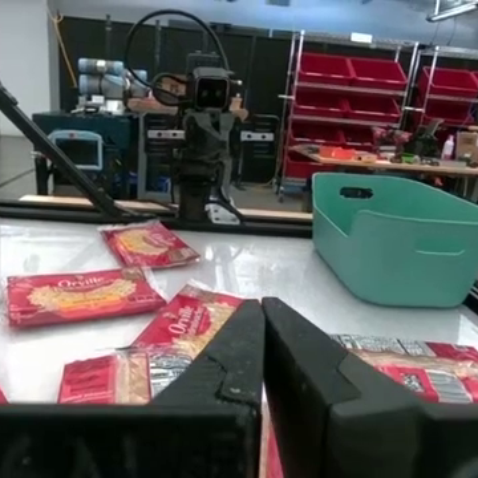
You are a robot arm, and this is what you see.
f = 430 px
Input: After flipping this image so left swaps with right, is the basket at (x=404, y=237) on the right or left?
Output: left
Input: What sign is the basket at (x=404, y=237)'s horizontal offset from centre if leftward counts as positive, negative or positive?
Output: negative
Input: To centre the red popcorn bag at (x=61, y=298) in the next shot, should the wrist yaw left or right?
Output: left
